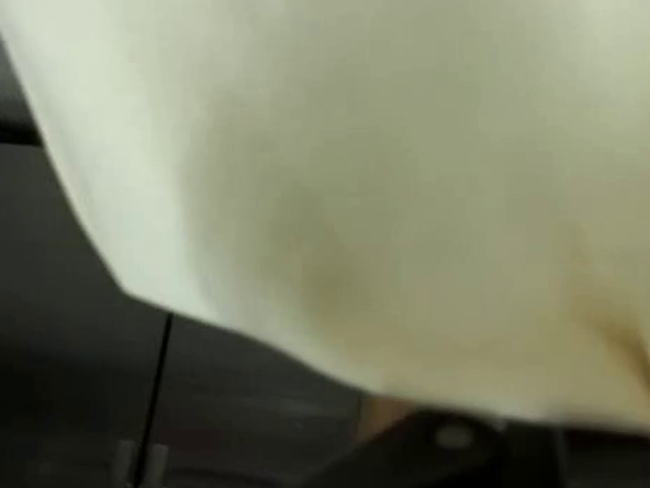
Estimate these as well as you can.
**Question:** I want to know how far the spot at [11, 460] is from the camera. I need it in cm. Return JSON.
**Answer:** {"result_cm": 201.4}

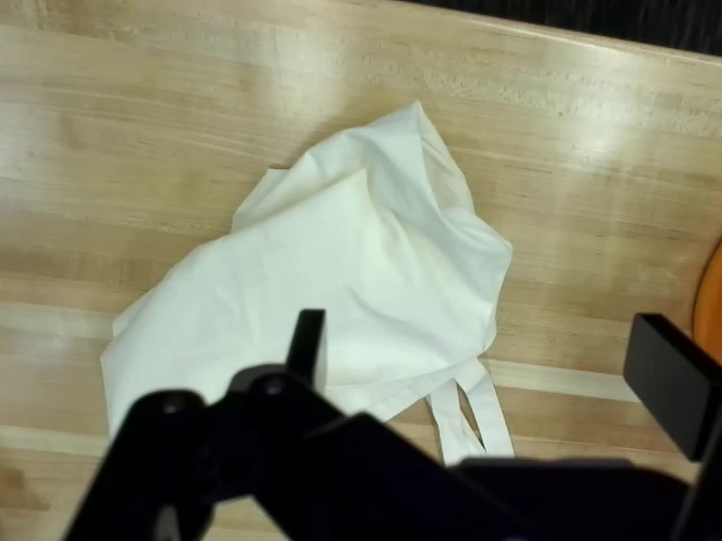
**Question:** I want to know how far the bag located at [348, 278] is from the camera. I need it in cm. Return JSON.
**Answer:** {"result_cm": 35.1}

